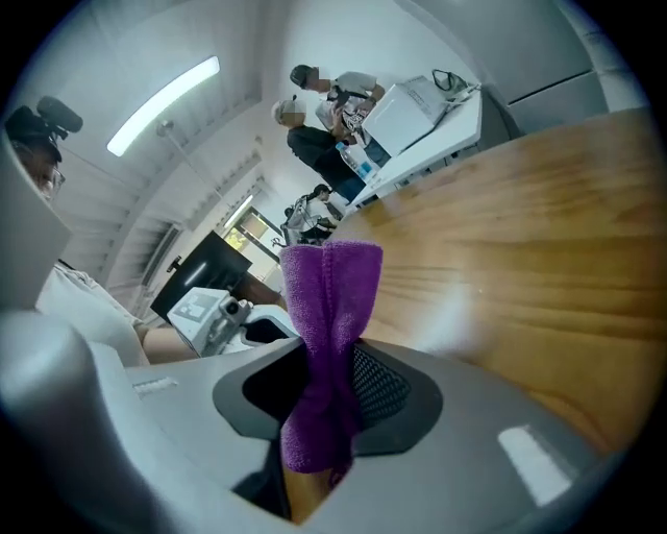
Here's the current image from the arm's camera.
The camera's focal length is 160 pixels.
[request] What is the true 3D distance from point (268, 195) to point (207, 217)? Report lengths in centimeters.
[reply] Just about 186.2 centimeters.
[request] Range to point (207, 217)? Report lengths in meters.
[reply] Around 3.341 meters.
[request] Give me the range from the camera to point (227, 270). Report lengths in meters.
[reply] About 1.905 meters.
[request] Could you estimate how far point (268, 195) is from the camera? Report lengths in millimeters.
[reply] I'd say 4402 millimeters.
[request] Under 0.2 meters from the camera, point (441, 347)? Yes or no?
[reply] Yes
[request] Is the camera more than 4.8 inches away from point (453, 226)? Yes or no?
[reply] Yes
